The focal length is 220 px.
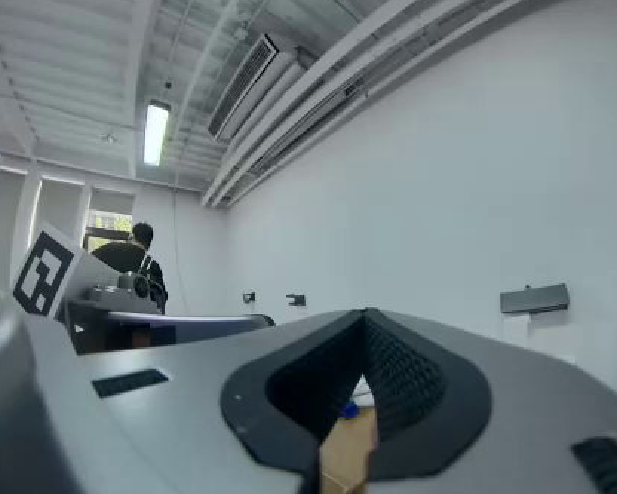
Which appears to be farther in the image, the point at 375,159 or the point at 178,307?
the point at 178,307

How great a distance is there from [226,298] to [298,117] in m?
3.31

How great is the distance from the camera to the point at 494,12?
507mm

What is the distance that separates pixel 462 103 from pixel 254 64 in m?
1.44

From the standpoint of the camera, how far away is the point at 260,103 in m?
1.70

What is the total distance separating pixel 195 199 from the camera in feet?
12.93

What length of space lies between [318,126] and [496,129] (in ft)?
4.91

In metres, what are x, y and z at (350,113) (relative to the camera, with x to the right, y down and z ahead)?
(0.310, -1.109, 1.636)

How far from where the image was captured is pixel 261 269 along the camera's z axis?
2914mm

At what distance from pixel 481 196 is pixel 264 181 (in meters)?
2.63

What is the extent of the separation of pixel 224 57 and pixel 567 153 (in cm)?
236.1

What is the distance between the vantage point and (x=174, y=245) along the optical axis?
3.70 meters

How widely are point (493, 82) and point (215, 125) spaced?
234.4 centimetres

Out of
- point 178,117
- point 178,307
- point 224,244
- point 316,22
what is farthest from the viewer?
point 224,244

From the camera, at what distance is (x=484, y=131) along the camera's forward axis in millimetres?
795

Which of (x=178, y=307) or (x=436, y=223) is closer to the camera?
(x=436, y=223)

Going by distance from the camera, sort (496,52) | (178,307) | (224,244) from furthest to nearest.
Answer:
(224,244) → (178,307) → (496,52)

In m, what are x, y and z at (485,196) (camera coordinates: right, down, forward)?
(0.835, -0.219, 0.828)

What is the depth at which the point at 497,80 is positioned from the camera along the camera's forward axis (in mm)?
686

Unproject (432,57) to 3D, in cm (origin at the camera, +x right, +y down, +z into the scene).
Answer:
(75.5, -125.1, 98.9)

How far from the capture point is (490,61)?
693mm

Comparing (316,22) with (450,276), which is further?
(316,22)

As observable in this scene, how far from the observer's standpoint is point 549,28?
0.36m
